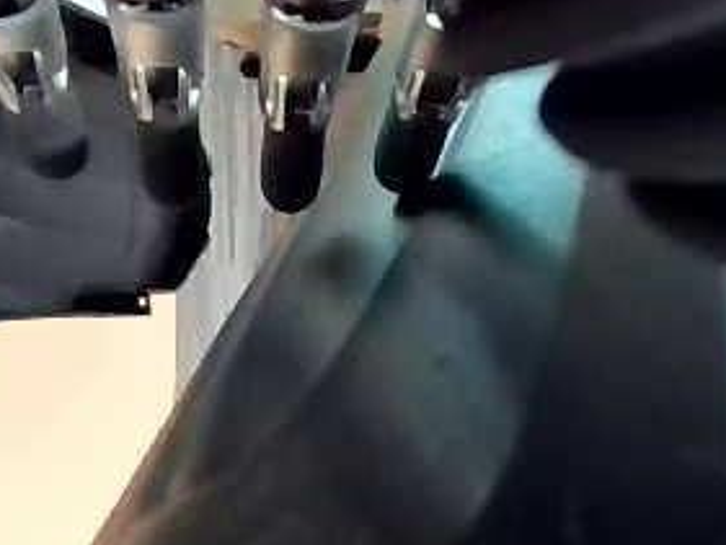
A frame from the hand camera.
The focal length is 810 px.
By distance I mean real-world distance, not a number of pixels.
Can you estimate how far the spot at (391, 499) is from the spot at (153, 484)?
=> approx. 5.2 cm
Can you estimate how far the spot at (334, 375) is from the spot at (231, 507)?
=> approx. 2.7 cm
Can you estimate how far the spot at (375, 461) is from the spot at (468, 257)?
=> approx. 3.5 cm
